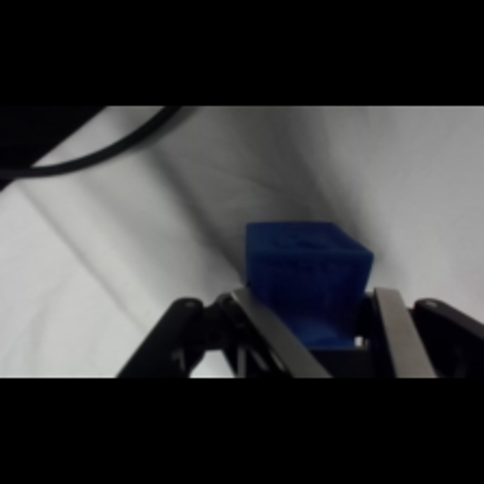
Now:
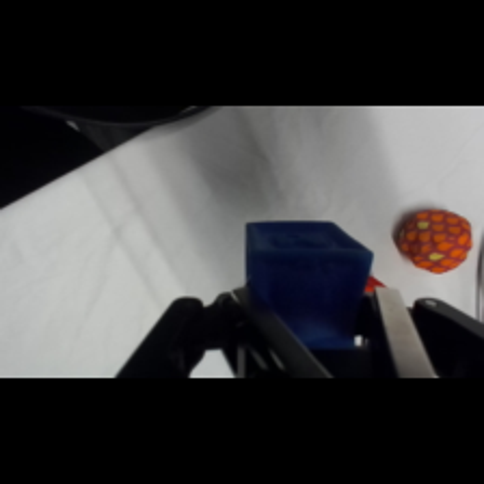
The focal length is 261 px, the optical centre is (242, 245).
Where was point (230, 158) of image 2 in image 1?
[200, 188]
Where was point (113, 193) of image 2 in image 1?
[17, 265]
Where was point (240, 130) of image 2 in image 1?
[213, 134]
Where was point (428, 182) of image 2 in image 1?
out of view
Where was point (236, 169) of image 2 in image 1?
[215, 206]
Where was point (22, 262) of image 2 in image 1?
out of view
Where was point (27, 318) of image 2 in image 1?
out of view
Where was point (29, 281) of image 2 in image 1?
out of view
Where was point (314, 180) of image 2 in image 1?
[361, 210]
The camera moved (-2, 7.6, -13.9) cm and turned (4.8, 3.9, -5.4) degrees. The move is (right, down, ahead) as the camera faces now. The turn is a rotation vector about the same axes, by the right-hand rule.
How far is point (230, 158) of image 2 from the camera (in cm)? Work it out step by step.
Match in image 1: (200, 188)
Lens distortion: small
Without the rotation = (200, 188) rotated by (-4.8, -3.9, 5.4) degrees = (187, 205)
Shift in y = 205 - 158 = 47 px
Pixels from centre = 205 - 245 = -40 px
Depth = (focal length * move down - pixels from centre * move ahead) / shift = (261 * 7.6 - (-40) * (-13.9)) / 47 = (1983.6 - 556) / 47 = 1427.6 / 47 = 30.4 cm
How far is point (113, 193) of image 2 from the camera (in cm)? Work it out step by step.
Match in image 1: (17, 265)
Lens distortion: small
Without the rotation = (17, 265) rotated by (-4.8, -3.9, 5.4) degrees = (-20, 265)
Shift in x = -20 - 113 = -133 px
Pixels from centre = -20 - 242 = -262 px
Depth = (focal length * move right - pixels from centre * move ahead) / shift = (261 * (-2) - (-262) * (-13.9)) / (-133) = (-522 - 3641.8) / (-133) = -4163.8 / (-133) = 31.3 cm
